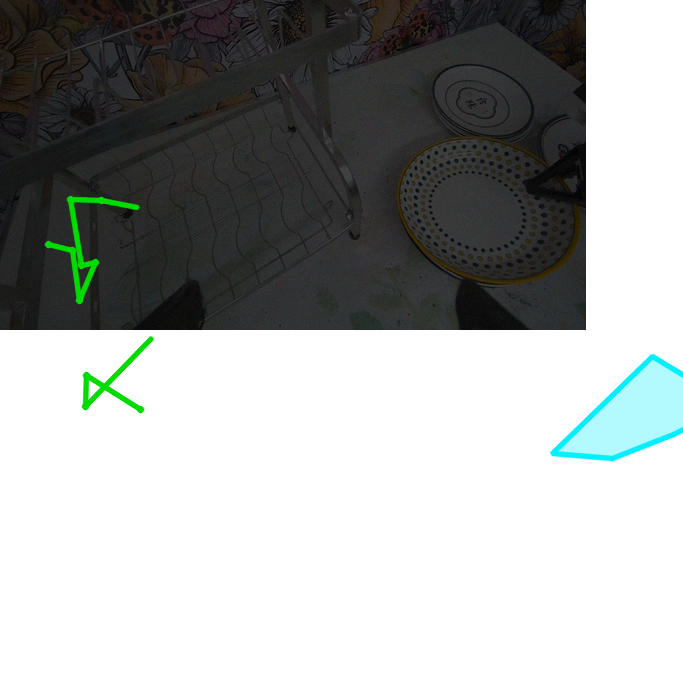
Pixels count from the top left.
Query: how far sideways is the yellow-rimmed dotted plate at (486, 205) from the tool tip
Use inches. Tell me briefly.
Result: Probably 10 inches right.
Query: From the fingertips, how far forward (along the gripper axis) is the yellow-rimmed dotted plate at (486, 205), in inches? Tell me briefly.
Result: 10 inches in the pointing direction.
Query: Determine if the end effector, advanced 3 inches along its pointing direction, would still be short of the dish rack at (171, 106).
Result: No.
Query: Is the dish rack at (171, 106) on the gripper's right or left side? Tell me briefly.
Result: Easy: left.
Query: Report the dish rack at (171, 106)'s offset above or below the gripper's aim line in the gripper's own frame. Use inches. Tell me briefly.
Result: Around 2 inches up, I think.
